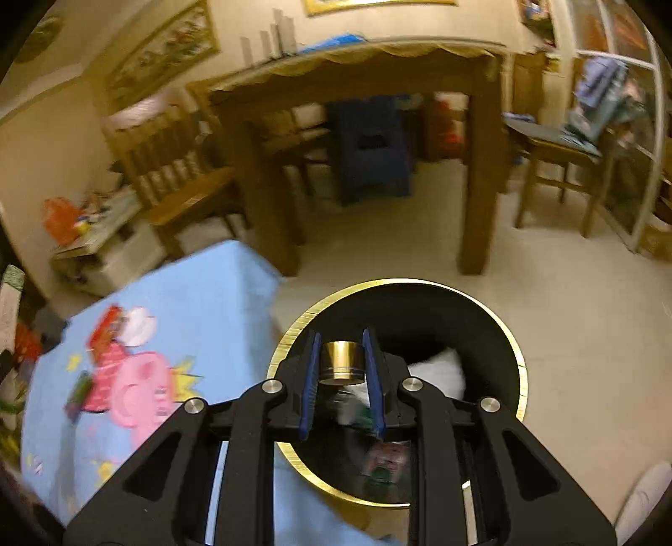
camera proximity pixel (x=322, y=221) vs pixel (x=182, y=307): pixel (x=182, y=307)
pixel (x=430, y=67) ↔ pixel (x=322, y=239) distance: 88.3 cm
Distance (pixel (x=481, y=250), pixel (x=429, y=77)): 56.6 cm
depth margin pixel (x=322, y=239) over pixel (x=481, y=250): 43.2 cm
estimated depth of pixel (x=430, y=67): 45.0 cm
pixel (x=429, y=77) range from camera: 47.1 cm
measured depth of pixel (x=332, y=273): 101.4 cm
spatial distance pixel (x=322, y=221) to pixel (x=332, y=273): 41.4 cm
